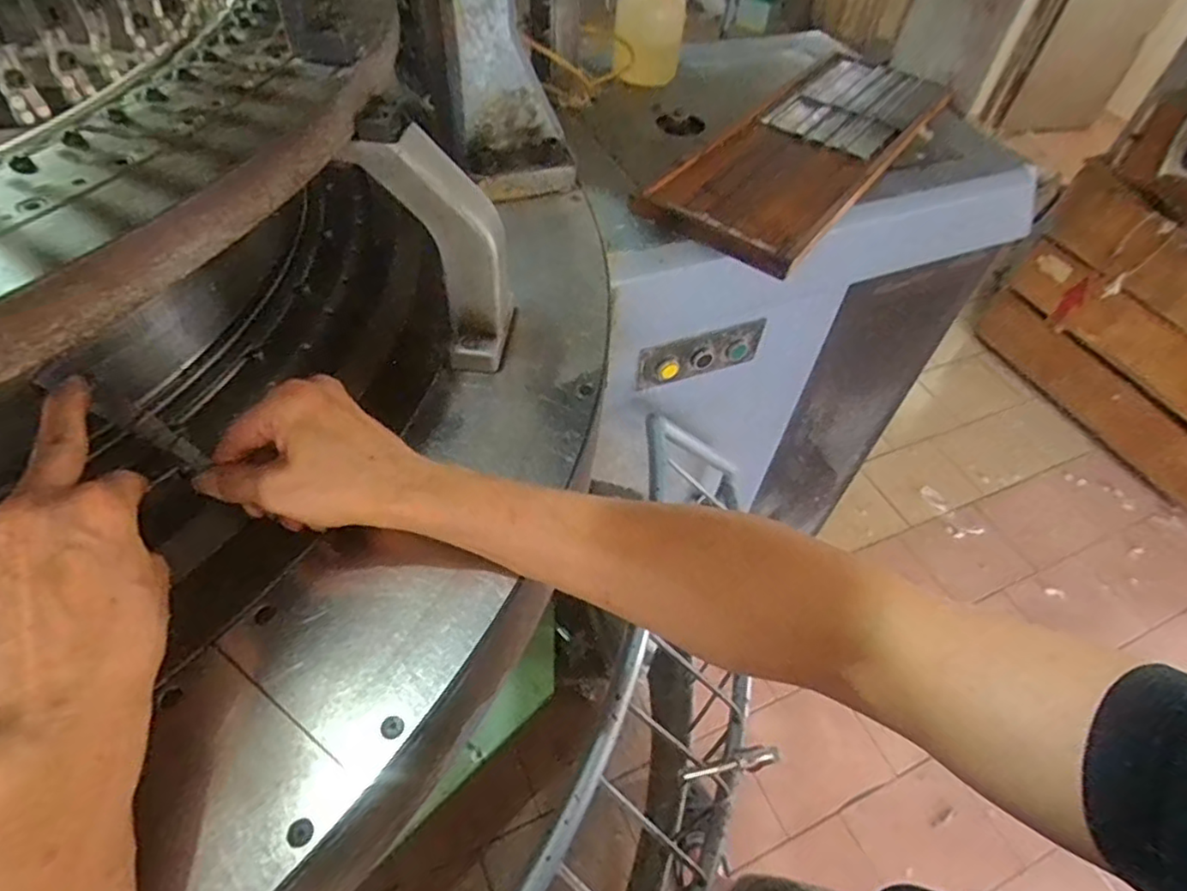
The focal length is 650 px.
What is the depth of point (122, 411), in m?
0.354
